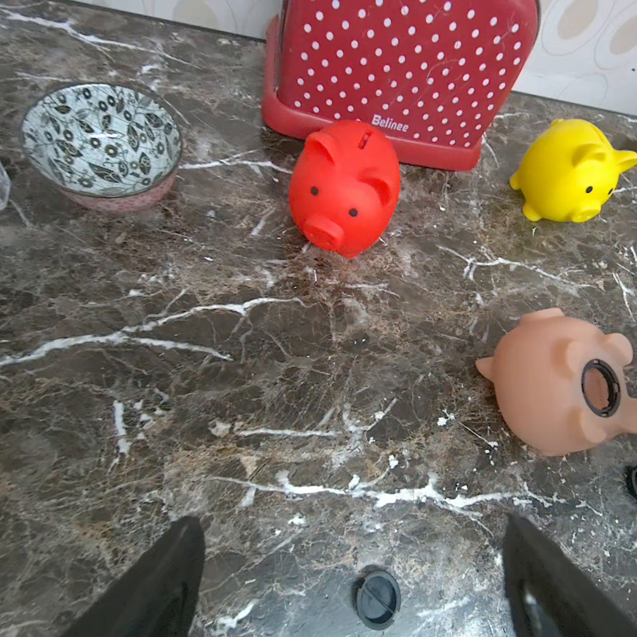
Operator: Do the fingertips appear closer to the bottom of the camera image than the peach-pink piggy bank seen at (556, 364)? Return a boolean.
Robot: true
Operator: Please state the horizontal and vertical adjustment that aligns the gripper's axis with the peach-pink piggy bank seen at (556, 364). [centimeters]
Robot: right: 16.4 cm; down: 6.9 cm
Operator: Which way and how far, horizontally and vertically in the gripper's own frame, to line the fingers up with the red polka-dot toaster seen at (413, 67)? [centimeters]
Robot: right: 6.2 cm; up: 14.0 cm
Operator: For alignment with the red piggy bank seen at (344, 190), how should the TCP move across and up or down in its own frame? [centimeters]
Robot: left: 0.6 cm; up: 4.5 cm
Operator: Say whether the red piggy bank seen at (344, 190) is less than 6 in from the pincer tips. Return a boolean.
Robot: false
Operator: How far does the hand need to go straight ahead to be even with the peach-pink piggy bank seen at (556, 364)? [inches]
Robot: approx. 7.5 in
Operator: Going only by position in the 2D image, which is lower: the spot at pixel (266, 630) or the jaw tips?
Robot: the spot at pixel (266, 630)
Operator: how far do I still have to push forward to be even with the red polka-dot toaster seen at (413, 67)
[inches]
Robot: approx. 14.8 in
